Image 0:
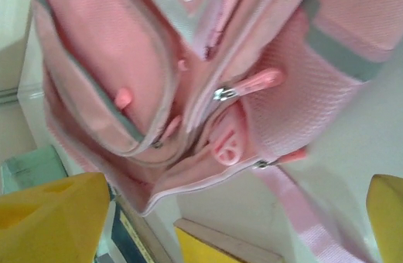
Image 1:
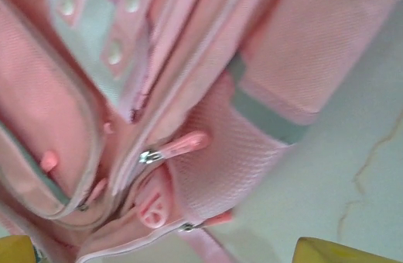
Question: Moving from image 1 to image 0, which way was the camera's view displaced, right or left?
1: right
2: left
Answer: 2

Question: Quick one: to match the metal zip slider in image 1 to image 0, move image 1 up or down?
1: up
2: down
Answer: 1

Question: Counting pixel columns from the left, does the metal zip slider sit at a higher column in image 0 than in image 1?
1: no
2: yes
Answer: 2

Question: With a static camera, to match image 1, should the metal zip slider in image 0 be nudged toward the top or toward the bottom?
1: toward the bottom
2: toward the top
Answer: 1

